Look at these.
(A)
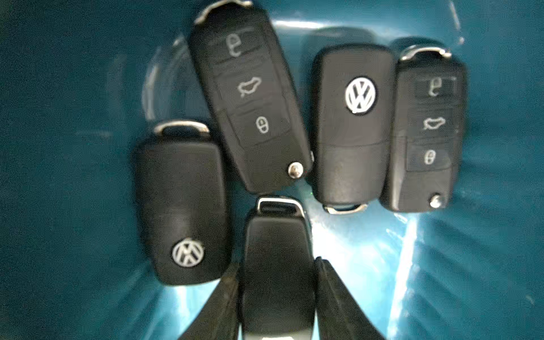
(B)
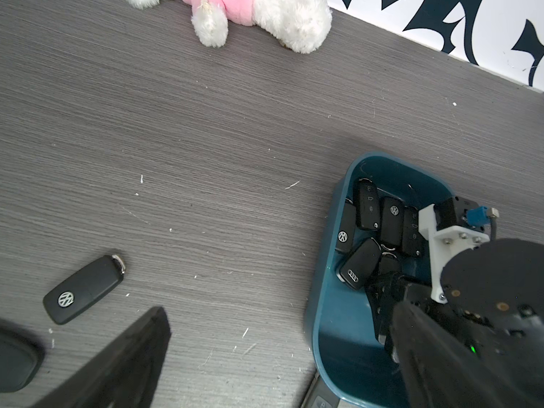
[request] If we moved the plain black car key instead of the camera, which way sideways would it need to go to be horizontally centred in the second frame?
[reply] Right.
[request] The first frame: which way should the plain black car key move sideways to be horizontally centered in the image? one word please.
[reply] Left.
